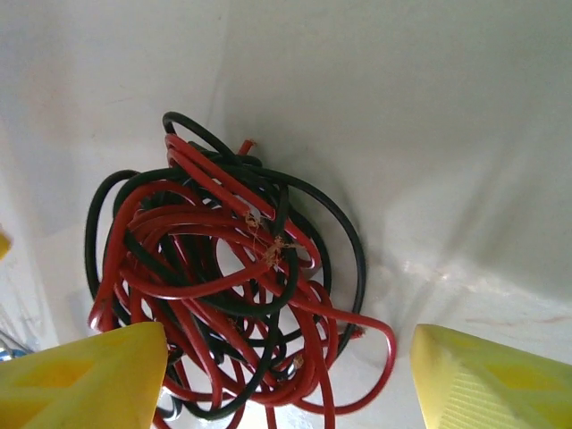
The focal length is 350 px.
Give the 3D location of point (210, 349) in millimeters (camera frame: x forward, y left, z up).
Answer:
(120, 25, -46)

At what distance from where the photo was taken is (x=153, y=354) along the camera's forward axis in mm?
86

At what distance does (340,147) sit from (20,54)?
222 mm

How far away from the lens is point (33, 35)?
0.20 meters

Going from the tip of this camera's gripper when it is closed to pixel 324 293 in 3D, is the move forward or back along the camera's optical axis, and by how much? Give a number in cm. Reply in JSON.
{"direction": "forward", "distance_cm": 3.8}

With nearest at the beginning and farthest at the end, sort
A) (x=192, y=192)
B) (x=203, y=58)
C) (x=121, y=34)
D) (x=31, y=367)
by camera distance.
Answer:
(x=31, y=367), (x=192, y=192), (x=203, y=58), (x=121, y=34)

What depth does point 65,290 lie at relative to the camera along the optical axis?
0.32 metres

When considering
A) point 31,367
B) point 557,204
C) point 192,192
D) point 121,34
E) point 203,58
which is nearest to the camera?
point 31,367

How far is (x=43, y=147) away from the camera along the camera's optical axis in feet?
0.80

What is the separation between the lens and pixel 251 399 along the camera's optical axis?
0.12m

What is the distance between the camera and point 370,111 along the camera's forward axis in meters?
0.11

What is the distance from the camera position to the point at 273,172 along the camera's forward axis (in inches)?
4.70

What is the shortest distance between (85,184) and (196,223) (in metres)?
0.16

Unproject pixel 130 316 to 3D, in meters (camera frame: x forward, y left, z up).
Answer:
(0.114, 0.050, -0.033)

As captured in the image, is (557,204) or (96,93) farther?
(96,93)

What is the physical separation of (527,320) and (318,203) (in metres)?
0.08

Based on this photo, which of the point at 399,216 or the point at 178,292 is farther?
the point at 399,216

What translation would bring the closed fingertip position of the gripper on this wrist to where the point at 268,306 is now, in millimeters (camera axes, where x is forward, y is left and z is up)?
(15, 6, 5)

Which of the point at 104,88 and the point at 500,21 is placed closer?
the point at 500,21

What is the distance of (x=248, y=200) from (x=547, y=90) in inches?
3.24

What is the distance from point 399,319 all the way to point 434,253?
0.105ft

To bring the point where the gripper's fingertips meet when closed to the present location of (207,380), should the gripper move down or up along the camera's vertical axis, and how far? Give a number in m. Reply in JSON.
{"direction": "down", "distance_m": 0.073}

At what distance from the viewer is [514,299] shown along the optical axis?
106mm

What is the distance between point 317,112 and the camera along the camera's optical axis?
12.1cm

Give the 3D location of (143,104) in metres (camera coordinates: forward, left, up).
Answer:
(0.169, 0.068, 0.054)

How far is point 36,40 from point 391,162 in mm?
217

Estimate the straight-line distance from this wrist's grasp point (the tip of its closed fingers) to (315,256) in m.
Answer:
0.04
